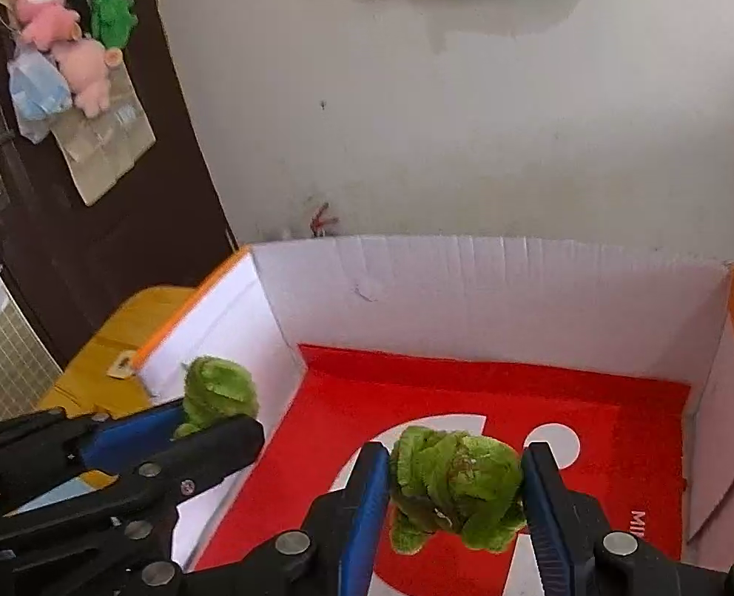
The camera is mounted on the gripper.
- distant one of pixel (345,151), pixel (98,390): pixel (345,151)
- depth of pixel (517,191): 45.6 inches
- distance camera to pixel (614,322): 8.1 inches
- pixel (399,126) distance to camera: 46.3 inches
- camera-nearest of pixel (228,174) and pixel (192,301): pixel (192,301)
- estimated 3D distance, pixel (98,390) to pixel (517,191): 42.5 inches
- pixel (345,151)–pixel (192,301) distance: 44.5 inches
